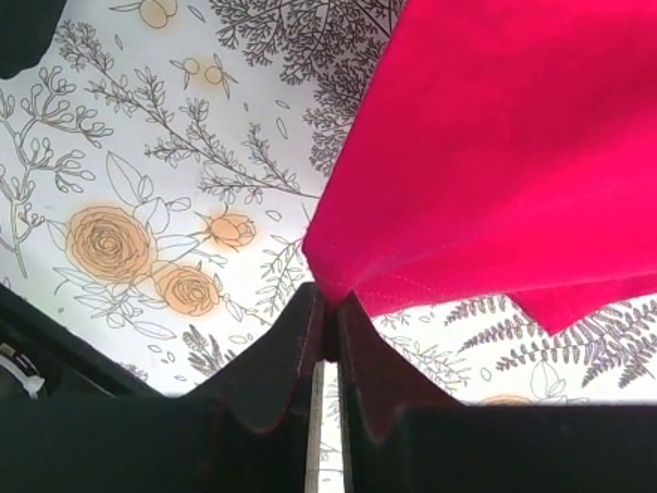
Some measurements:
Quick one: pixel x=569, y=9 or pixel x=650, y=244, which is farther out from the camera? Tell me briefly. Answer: Of pixel x=650, y=244 and pixel x=569, y=9, the one farther from the camera is pixel x=650, y=244.
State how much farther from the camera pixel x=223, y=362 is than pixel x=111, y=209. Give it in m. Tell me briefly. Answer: Behind pixel x=111, y=209, at a greater camera distance, sits pixel x=223, y=362, by 0.039 meters.
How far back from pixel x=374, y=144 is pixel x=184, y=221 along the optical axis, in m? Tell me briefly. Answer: Pixel x=184, y=221 is more remote from the camera than pixel x=374, y=144 by 0.051 meters.
